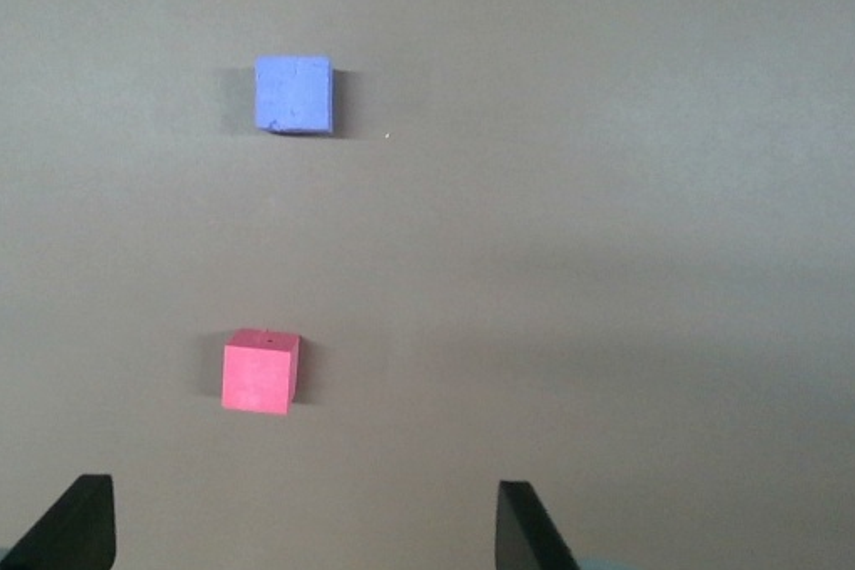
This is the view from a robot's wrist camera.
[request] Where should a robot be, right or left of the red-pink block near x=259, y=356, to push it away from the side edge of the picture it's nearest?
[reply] left
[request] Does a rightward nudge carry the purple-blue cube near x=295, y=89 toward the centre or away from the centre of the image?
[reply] toward the centre
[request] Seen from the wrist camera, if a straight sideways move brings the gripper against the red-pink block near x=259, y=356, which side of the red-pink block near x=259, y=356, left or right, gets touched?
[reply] right
